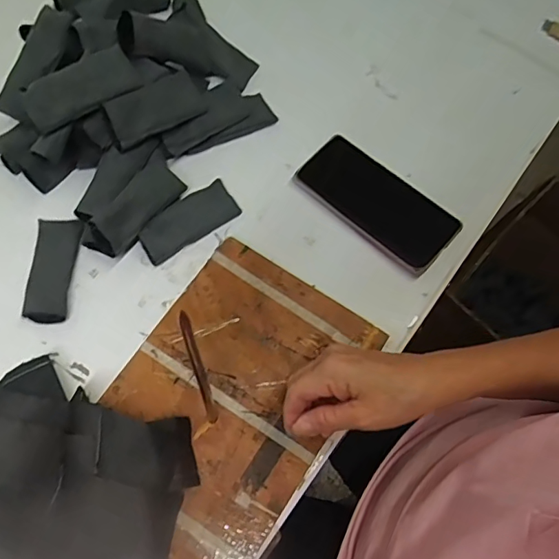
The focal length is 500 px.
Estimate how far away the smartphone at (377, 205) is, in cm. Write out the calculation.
Edge pixels: (311, 156), (442, 251)
Real size across the view ≈ 16.1 cm
Apparent size = √((442 − 311)² + (251 − 156)²) = 162 px
Distance from the camera = focal length × real size ÷ apparent size = 500 × 16.1 ÷ 162 = 49.7 cm
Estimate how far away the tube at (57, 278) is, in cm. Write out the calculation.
Edge pixels: (62, 220), (42, 323)
Real size across the view ≈ 9.7 cm
Apparent size = √((62 − 42)² + (323 − 220)²) = 105 px
Distance from the camera = focal length × real size ÷ apparent size = 500 × 9.7 ÷ 105 = 46.2 cm
